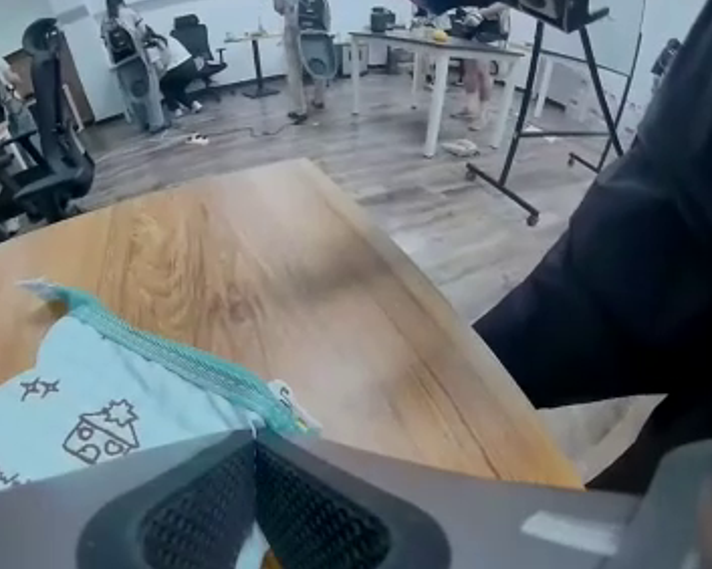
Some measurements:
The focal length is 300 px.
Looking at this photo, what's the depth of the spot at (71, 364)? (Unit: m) The spot at (71, 364) sits about 0.103 m away.
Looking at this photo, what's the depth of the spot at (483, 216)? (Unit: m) The spot at (483, 216) sits about 1.621 m away.
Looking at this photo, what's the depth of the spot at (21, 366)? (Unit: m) The spot at (21, 366) sits about 0.099 m away.
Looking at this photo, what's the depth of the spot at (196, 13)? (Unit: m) The spot at (196, 13) sits about 2.481 m away.
